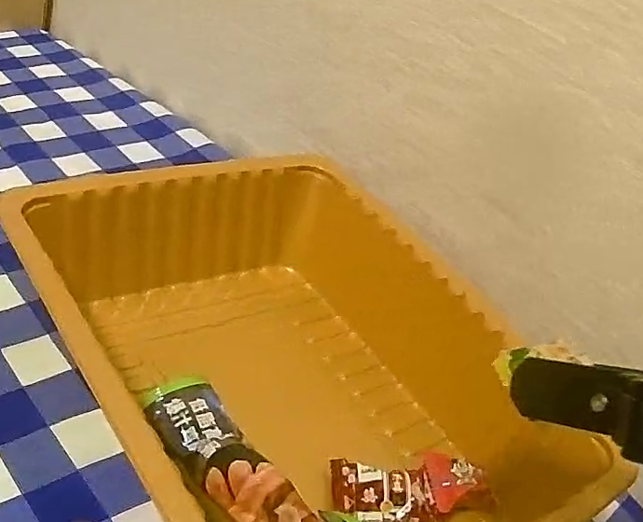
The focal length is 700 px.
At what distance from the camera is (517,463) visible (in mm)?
333

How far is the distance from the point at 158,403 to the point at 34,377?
6.7 cm

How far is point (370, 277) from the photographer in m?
0.404

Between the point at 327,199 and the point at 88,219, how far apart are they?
0.486 feet

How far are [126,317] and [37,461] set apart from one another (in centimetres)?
10.8

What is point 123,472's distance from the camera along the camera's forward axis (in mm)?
284

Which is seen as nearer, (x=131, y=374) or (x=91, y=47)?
(x=131, y=374)

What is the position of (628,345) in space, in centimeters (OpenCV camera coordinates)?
(17.7, 4.1, 36.9)

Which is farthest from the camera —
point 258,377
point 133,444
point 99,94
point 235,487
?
point 99,94

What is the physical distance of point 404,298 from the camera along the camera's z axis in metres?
0.388

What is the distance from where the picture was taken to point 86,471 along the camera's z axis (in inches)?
10.95

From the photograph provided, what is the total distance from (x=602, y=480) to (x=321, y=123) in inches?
12.04

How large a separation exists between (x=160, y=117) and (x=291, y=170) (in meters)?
0.196

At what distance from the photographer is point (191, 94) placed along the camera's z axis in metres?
0.568

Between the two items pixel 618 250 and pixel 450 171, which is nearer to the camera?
pixel 618 250

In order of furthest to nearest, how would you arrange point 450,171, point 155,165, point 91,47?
point 91,47, point 155,165, point 450,171

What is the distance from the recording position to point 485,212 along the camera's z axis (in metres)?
0.415

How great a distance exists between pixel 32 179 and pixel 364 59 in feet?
0.785

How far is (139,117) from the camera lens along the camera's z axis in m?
0.560

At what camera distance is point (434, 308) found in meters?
0.374

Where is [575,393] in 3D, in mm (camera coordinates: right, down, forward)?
(77, 36, 195)

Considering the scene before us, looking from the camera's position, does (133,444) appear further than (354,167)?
No

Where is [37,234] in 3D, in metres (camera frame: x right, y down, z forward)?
(-0.139, -0.016, 0.326)
